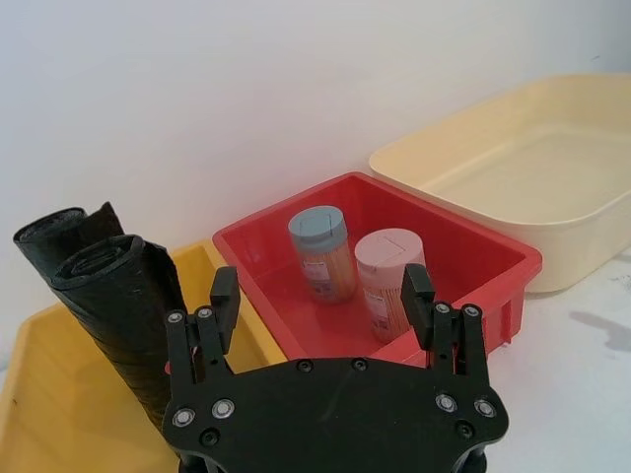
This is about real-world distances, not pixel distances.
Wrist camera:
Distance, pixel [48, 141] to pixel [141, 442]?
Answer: approx. 0.271 m
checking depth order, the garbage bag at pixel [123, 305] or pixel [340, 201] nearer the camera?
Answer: the garbage bag at pixel [123, 305]
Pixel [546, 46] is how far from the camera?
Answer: approx. 0.591 m
